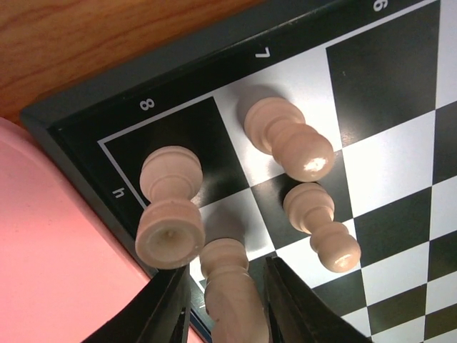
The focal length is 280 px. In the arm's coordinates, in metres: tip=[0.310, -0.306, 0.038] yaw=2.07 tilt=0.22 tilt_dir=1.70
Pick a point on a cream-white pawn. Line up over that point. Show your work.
Cream-white pawn: at (232, 299)
Going straight down, the gripper lands at: (227, 273)
Error right in the image ≈ -0.001 m
Error up in the image ≈ 0.006 m, ignoring height (the point only appears below the landing spot because of the viewpoint)
Image right, in the arm's axes = (cos(yaw), sin(yaw)) = (cos(2.07), sin(2.07)) = (-0.479, 0.878)
Image up, in the arm's axes = (-sin(yaw), cos(yaw)) = (-0.878, -0.479)
Move = error right × image right + error up × image up = -0.001 × (-0.479, 0.878) + 0.006 × (-0.878, -0.479) = (-0.005, -0.004) m
Goal = tip + move = (0.310, -0.306) + (-0.005, -0.004) = (0.305, -0.310) m
Distance to move = √((-0.005)² + (-0.004)²) = 0.006 m
Already lined up (within 0.02 m)? 0.006 < 0.02, so yes
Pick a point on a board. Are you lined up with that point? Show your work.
Board: at (367, 69)
Going straight down, the gripper lands at: (227, 273)
Error right in the image ≈ 0.042 m
Error up in the image ≈ 0.064 m
Image right, in the arm's axes = (cos(yaw), sin(yaw)) = (cos(2.07), sin(2.07)) = (-0.479, 0.878)
Image up, in the arm's axes = (-sin(yaw), cos(yaw)) = (-0.878, -0.479)
Move = error right × image right + error up × image up = 0.042 × (-0.479, 0.878) + 0.064 × (-0.878, -0.479) = (-0.076, 0.006) m
Goal = tip + move = (0.310, -0.306) + (-0.076, 0.006) = (0.234, -0.300) m
Distance to move = √((-0.076)² + 0.006²) = 0.076 m
Lined up (within 0.02 m)? 0.076 ≥ 0.02, so no
